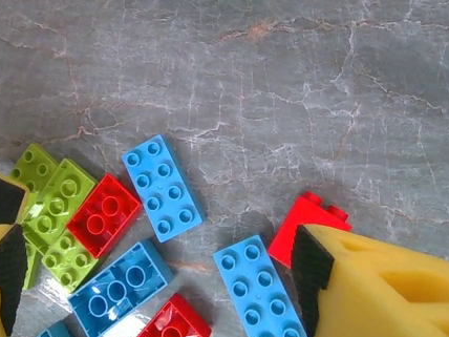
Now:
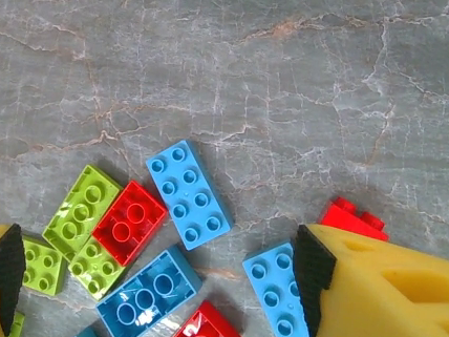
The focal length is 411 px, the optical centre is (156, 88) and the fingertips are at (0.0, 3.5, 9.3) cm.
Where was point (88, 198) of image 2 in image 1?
[64, 192]
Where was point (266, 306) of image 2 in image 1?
[235, 296]
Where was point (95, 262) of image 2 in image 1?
[69, 255]
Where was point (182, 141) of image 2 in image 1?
[157, 135]
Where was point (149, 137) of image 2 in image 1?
[126, 132]
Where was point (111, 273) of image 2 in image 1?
[84, 265]
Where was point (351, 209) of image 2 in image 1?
[318, 203]
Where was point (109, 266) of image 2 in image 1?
[82, 258]
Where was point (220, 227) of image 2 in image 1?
[192, 219]
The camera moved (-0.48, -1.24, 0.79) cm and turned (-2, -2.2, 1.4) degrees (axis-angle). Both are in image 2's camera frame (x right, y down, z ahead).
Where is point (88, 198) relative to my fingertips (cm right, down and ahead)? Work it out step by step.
Same point in image 1: (64, 192)
Lens distortion: small
With the camera's turn undone = (64, 192) rotated by (2, 2.2, -1.4) degrees = (83, 178)
Parallax in y = 178 - 198 = -20 px
Pixels from centre = 178 - 88 = 90 px
Depth = (focal length × move down - pixels from centre × move ahead) / parallax = (411 × (-1.24) - 90 × 0.79) / (-20) = (-509.64 - 71.1) / (-20) = -580.74 / (-20) = 29.0 cm
Right of the camera = (x - centre x) × depth / focal length = (88 - 156) × 29.0 / 411 = -4.8 cm
Down from the camera = (y - centre y) × depth / focal length = (198 - 88) × 29.0 / 411 = 7.8 cm
Offset = (right, down, depth) - fingertips = (-4.8, 7.8, 29.0) - (0.0, 3.5, 9.3) = (-4.8, 4.3, 19.7) cm
Would the fingertips close on that exact spot? no
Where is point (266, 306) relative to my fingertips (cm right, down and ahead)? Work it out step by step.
Same point in image 1: (235, 296)
Lens distortion: small
With the camera's turn undone = (235, 296) rotated by (2, 2.2, -1.4) degrees = (255, 278)
Parallax in y = 278 - 306 = -28 px
Pixels from centre = 278 - 88 = 190 px
Depth = (focal length × move down - pixels from centre × move ahead) / parallax = (411 × (-1.24) - 190 × 0.79) / (-28) = (-509.64 - 150.1) / (-28) = -659.74 / (-28) = 23.6 cm
Right of the camera = (x - centre x) × depth / focal length = (266 - 156) × 23.6 / 411 = 6.3 cm
Down from the camera = (y - centre y) × depth / focal length = (306 - 88) × 23.6 / 411 = 12.5 cm
Offset = (right, down, depth) - fingertips = (6.3, 12.5, 23.6) - (0.0, 3.5, 9.3) = (6.3, 9.0, 14.3) cm
Would the fingertips close on that exact spot? no
